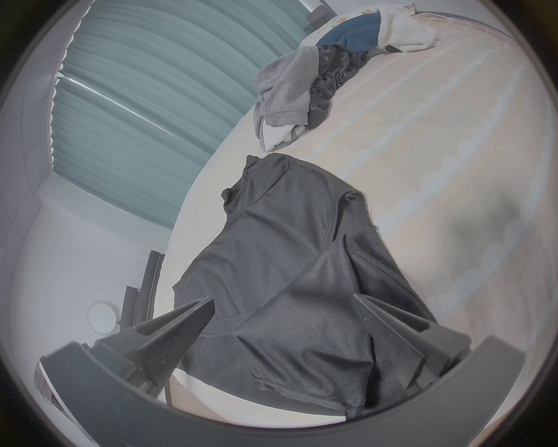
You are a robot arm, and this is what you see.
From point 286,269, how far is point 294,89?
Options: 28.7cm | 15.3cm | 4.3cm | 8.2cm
28.7cm

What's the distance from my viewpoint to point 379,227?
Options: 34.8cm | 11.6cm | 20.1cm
11.6cm

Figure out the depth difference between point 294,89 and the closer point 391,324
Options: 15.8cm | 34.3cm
15.8cm

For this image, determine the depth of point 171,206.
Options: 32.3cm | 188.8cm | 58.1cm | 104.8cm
188.8cm

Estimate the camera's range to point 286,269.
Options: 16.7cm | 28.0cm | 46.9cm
16.7cm

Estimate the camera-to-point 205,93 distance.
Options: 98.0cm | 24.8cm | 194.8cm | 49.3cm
98.0cm

